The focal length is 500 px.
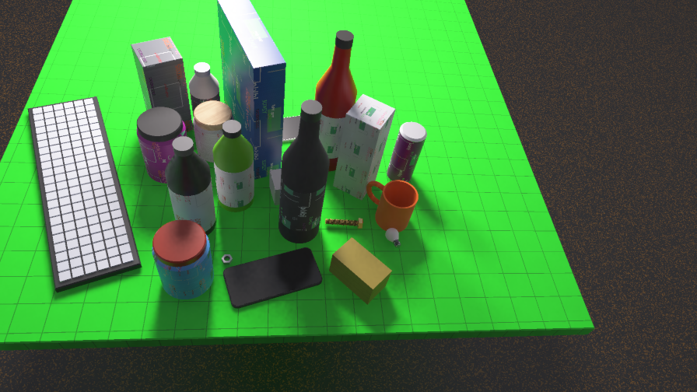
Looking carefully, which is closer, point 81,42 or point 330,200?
point 330,200

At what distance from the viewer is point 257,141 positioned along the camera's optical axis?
916 mm

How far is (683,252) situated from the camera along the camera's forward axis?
6.641ft

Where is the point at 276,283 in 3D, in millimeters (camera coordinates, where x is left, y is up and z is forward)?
(123, -149, 857)

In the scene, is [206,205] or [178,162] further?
[206,205]

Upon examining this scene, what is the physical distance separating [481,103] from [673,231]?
54.21 inches

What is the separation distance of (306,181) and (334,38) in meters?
0.668

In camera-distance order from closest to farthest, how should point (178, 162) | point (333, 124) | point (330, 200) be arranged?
point (178, 162) → point (333, 124) → point (330, 200)

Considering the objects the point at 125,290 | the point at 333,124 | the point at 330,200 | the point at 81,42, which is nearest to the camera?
the point at 125,290

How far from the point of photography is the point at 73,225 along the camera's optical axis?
0.862 metres

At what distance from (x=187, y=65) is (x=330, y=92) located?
1.542 ft

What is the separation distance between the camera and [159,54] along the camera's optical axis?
0.911m

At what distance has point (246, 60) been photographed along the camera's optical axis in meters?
0.806

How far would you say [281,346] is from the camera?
1.563 metres

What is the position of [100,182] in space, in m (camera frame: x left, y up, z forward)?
(0.455, 0.025, 0.924)

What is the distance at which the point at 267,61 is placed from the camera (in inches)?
31.47

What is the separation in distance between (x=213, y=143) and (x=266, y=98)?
179 millimetres

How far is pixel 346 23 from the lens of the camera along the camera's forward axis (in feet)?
4.498

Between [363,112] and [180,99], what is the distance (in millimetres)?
372

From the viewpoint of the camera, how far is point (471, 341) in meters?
1.662

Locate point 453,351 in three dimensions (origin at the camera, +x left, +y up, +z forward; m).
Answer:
(-0.339, -0.506, 1.630)

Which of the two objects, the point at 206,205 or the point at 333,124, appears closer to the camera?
the point at 206,205

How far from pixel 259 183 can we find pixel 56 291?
0.389 metres
